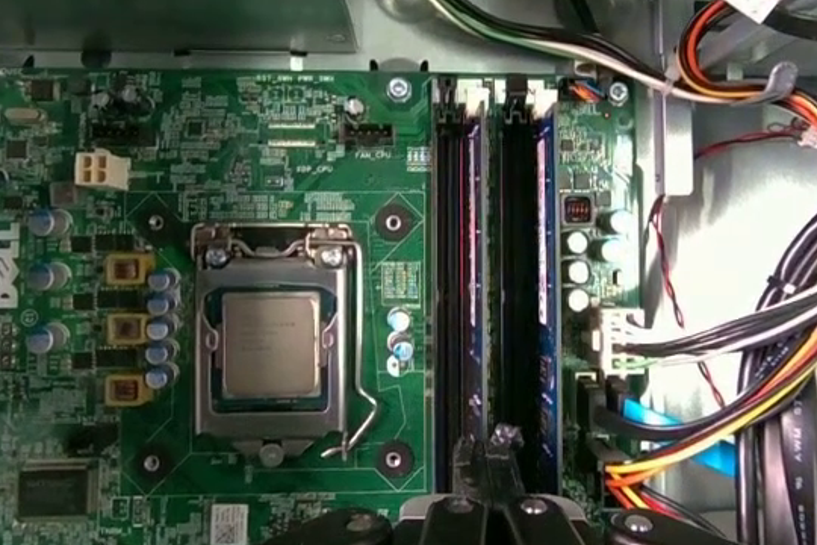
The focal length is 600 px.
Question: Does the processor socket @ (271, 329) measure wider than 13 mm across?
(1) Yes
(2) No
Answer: 1

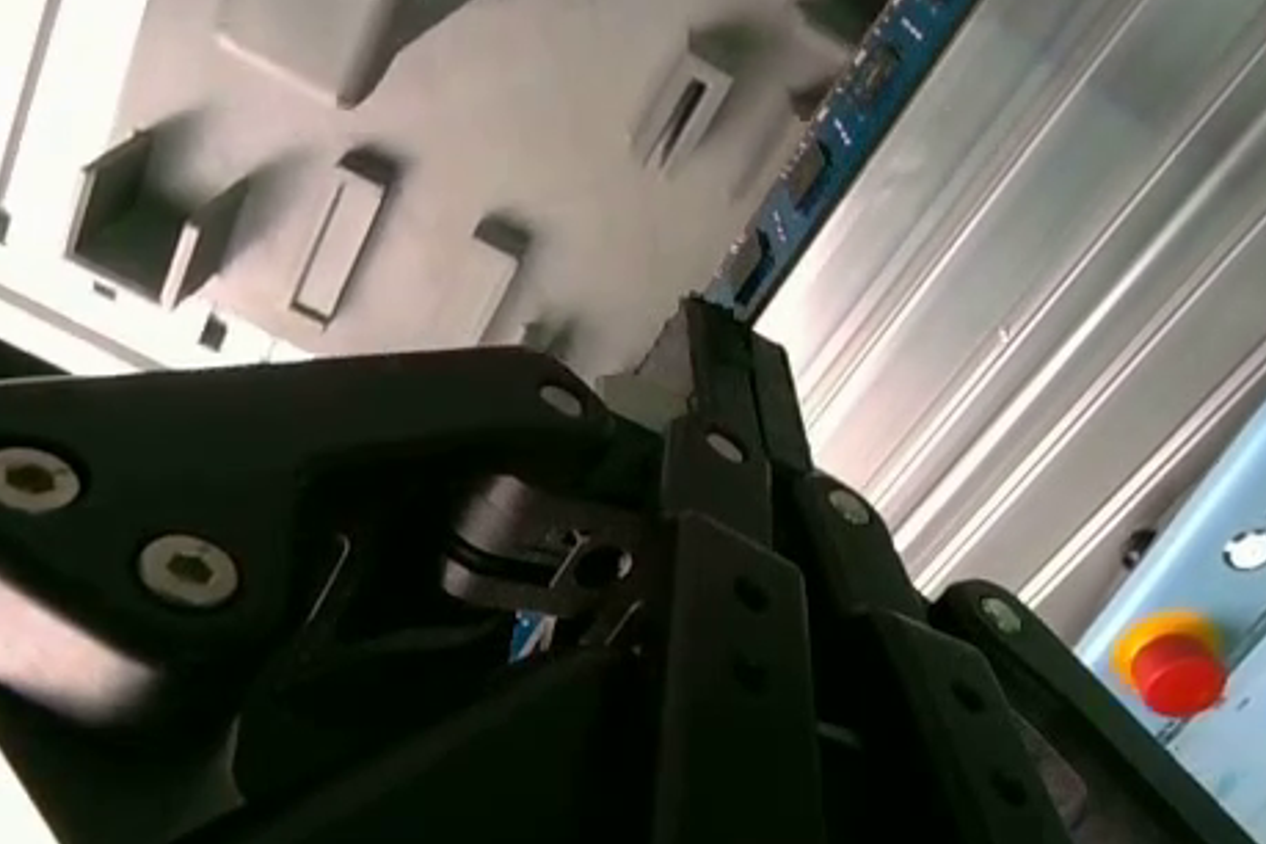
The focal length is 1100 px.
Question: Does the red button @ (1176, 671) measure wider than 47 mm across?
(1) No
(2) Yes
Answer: 1

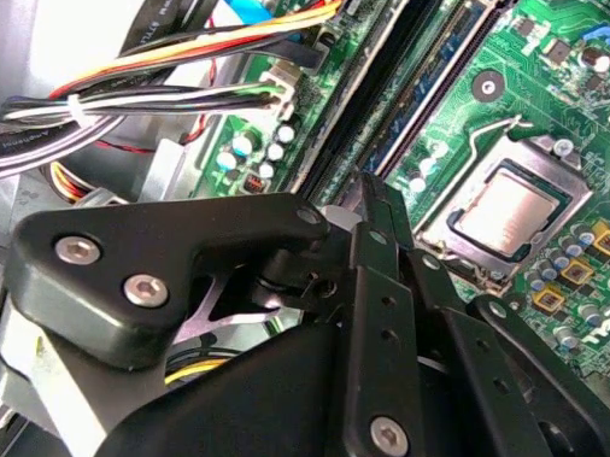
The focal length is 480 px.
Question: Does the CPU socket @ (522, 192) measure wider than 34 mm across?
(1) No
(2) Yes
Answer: 2

